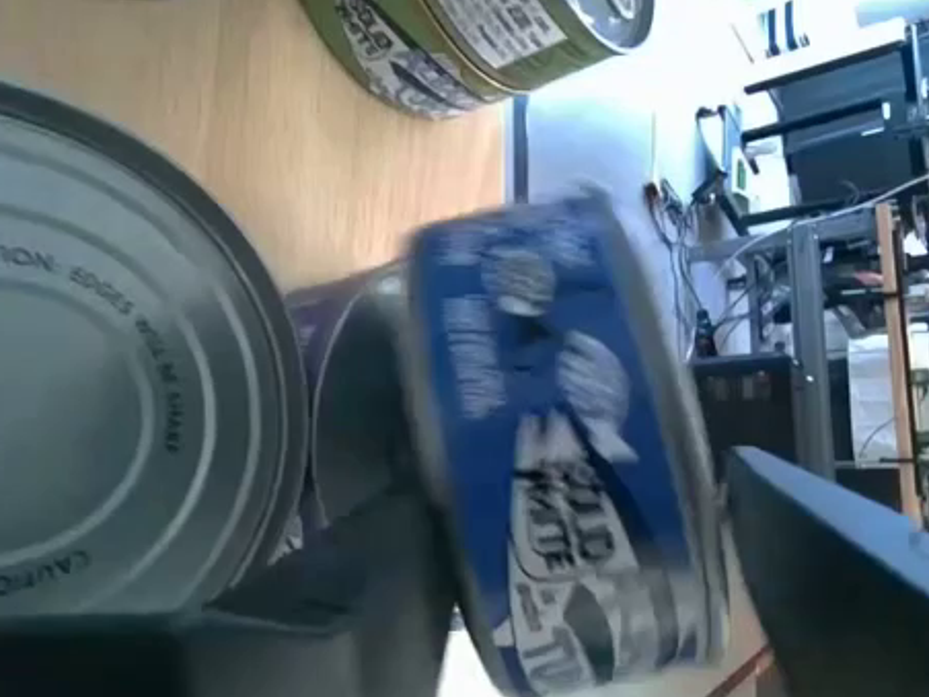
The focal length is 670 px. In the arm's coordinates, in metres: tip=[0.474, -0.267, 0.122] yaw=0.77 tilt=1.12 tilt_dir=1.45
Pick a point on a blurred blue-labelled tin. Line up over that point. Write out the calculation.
Blurred blue-labelled tin: at (562, 443)
Spot straight below the gripper: (398, 484)
Error right in the image ≈ -0.024 m, ignoring height (the point only appears right of the landing spot because of the viewpoint)
Error up in the image ≈ 0.002 m
Image right, in the arm's axes = (cos(yaw), sin(yaw)) = (cos(0.77), sin(0.77)) = (0.718, 0.696)
Image up, in the arm's axes = (-sin(yaw), cos(yaw)) = (-0.696, 0.718)
Move = error right × image right + error up × image up = -0.024 × (0.718, 0.696) + 0.002 × (-0.696, 0.718) = (-0.019, -0.015) m
Goal = tip + move = (0.474, -0.267) + (-0.019, -0.015) = (0.455, -0.282) m
Distance to move = √((-0.019)² + (-0.015)²) = 0.024 m
Lined up before moving (within 0.02 m)? 0.024 ≥ 0.02, so no
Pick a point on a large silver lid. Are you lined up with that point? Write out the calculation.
Large silver lid: at (60, 404)
Spot straight below the gripper: (398, 484)
Error right in the image ≈ -0.060 m
Error up in the image ≈ 0.007 m
Image right, in the arm's axes = (cos(yaw), sin(yaw)) = (cos(0.77), sin(0.77)) = (0.718, 0.696)
Image up, in the arm's axes = (-sin(yaw), cos(yaw)) = (-0.696, 0.718)
Move = error right × image right + error up × image up = -0.060 × (0.718, 0.696) + 0.007 × (-0.696, 0.718) = (-0.048, -0.037) m
Goal = tip + move = (0.474, -0.267) + (-0.048, -0.037) = (0.426, -0.304) m
Distance to move = √((-0.048)² + (-0.037)²) = 0.061 m
Lined up (within 0.02 m)? 0.061 ≥ 0.02, so no
